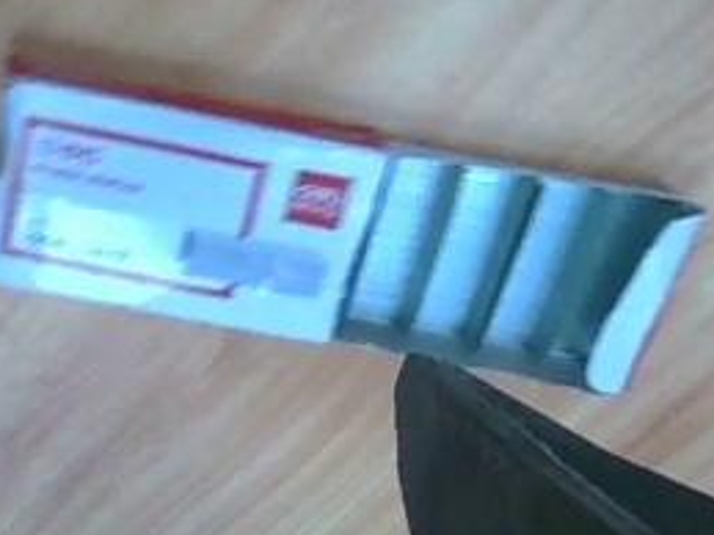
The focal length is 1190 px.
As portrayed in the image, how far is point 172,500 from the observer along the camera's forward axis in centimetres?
24.7

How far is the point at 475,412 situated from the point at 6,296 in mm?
122

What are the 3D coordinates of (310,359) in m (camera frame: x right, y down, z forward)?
(-0.010, 0.018, 0.238)

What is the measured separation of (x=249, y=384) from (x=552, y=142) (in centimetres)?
7.3

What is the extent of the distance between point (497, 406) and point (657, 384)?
0.134 metres

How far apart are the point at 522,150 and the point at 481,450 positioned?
112 millimetres

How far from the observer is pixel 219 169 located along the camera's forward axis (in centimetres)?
20.6

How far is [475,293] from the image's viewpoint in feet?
0.754

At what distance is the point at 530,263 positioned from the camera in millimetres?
230

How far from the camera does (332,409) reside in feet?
0.801

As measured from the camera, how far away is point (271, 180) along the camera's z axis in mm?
209

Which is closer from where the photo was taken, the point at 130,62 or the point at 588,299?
the point at 130,62

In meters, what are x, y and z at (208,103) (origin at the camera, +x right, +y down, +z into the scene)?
(-0.026, -0.029, 0.208)

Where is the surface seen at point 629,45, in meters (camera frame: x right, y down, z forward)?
(0.046, -0.039, 0.223)

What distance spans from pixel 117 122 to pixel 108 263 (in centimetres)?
2.6

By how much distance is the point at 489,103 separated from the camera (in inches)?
8.77

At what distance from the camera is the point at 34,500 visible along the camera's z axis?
241 mm

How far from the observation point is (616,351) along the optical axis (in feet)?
0.783

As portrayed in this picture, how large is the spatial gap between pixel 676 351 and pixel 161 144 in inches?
4.42
